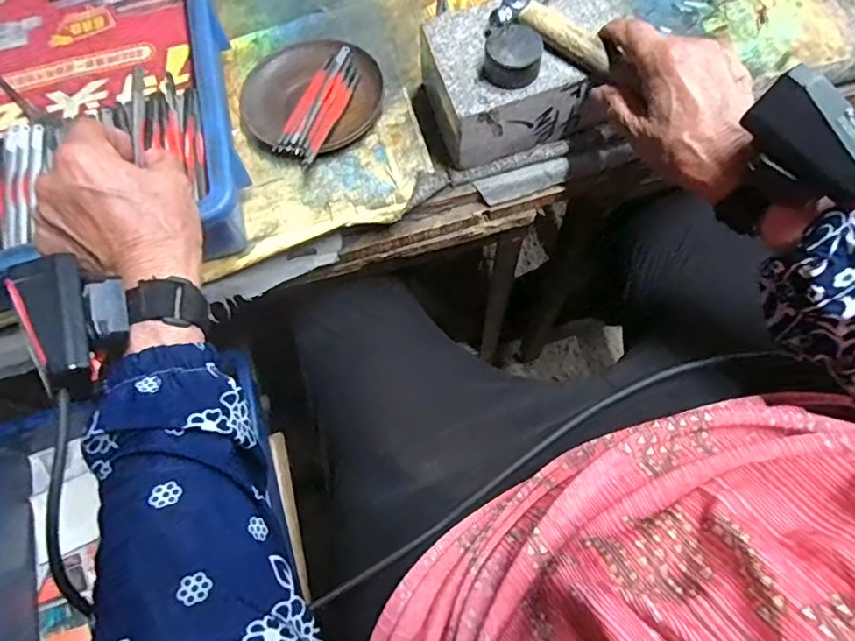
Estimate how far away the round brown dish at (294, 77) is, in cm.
43.5
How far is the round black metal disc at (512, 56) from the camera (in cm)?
36.5
